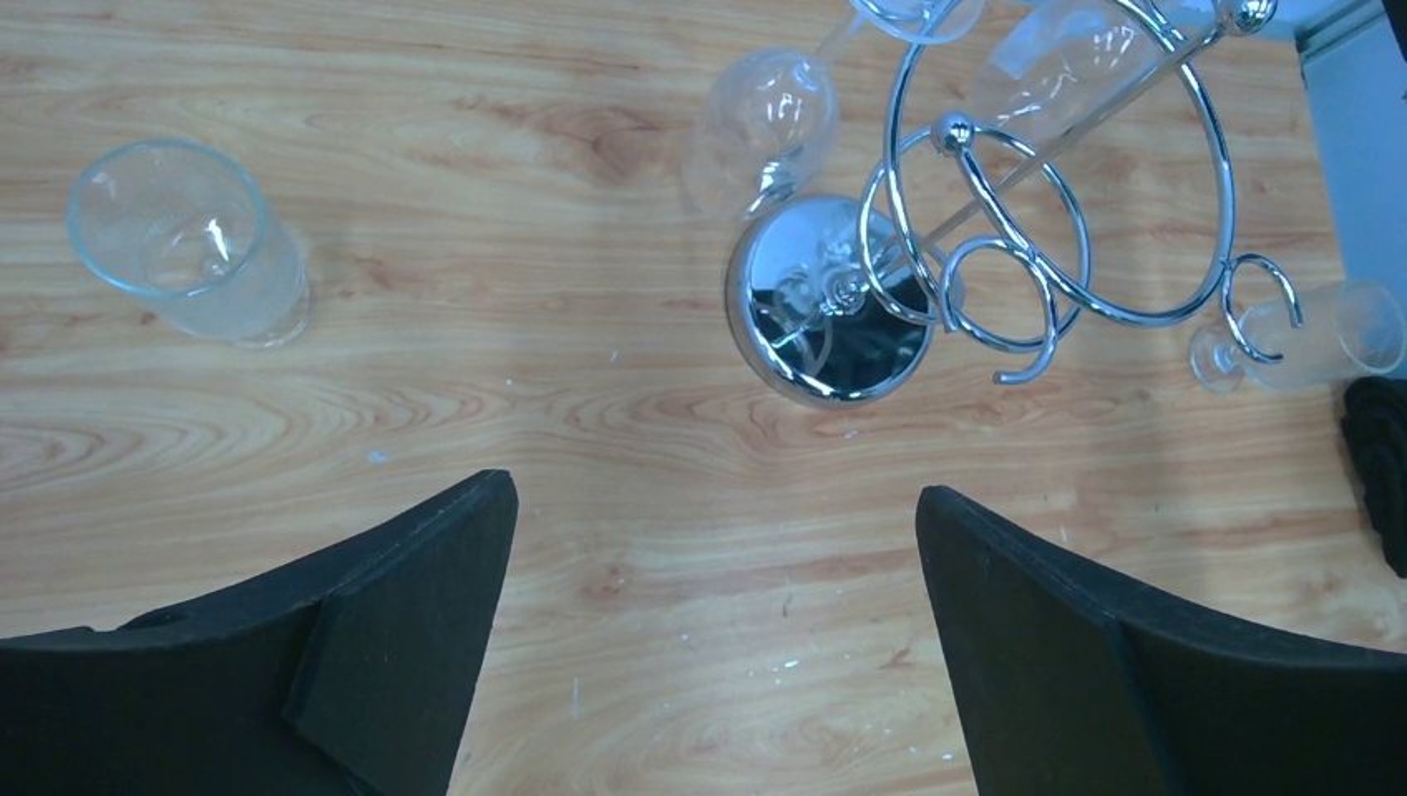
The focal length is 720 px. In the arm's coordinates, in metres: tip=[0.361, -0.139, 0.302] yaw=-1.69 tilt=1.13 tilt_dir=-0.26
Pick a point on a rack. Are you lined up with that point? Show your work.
Rack: at (797, 340)
Going straight down, the gripper lands at: (579, 544)
Gap right in the picture: about 0.126 m
Gap up in the picture: about 0.130 m
Picture right, in the arm's axes = (cos(yaw), sin(yaw)) = (cos(-1.69), sin(-1.69)) = (-0.119, -0.993)
Picture up, in the arm's axes = (-sin(yaw), cos(yaw)) = (0.993, -0.119)
Move = gap right * picture right + gap up * picture up = 0.126 * (-0.119, -0.993) + 0.130 * (0.993, -0.119) = (0.114, -0.141) m
Goal = tip + move = (0.361, -0.139) + (0.114, -0.141) = (0.475, -0.280) m
Distance to move = sqrt(0.114^2 + (-0.141)^2) = 0.181 m
Lined up (within 0.02 m)? 0.181 >= 0.02, so no
